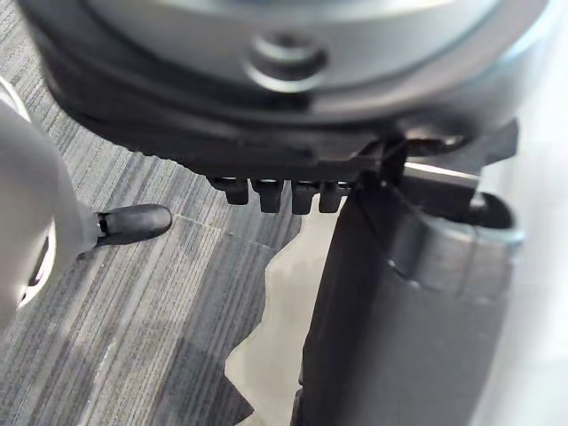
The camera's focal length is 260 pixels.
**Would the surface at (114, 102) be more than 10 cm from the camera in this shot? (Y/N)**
N

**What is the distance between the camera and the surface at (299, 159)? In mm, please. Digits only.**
63

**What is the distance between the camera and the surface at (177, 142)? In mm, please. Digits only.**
60

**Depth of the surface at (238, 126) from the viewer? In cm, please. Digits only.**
5.2

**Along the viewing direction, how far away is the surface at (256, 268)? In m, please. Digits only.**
0.608

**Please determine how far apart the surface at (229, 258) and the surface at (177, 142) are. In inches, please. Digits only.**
21.6

